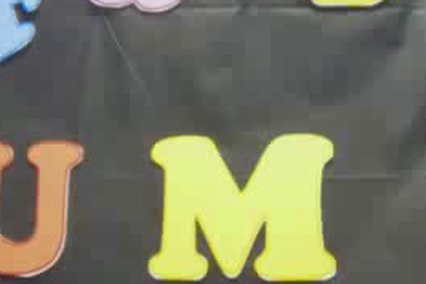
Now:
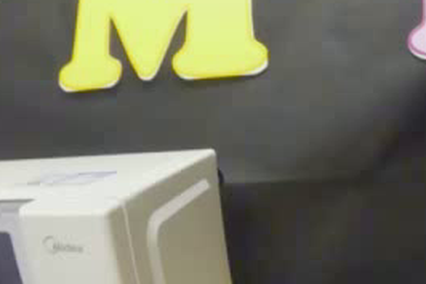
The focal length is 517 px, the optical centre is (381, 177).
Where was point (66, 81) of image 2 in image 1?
[155, 269]
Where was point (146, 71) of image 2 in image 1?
[231, 270]
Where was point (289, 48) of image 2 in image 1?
[352, 259]
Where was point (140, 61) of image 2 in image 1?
[224, 261]
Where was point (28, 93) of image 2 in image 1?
[115, 272]
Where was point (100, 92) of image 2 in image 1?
[187, 282]
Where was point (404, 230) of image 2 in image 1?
out of view
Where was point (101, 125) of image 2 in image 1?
out of view
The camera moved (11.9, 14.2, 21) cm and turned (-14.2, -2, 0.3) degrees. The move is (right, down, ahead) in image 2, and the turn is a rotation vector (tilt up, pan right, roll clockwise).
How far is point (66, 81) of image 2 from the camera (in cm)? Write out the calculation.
Match in image 1: (155, 269)
Lens distortion: too large to triangulate
Estimated depth: about 70.9 cm
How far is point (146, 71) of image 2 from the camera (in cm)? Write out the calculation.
Match in image 1: (231, 270)
Lens distortion: too large to triangulate
Estimated depth: about 72.7 cm
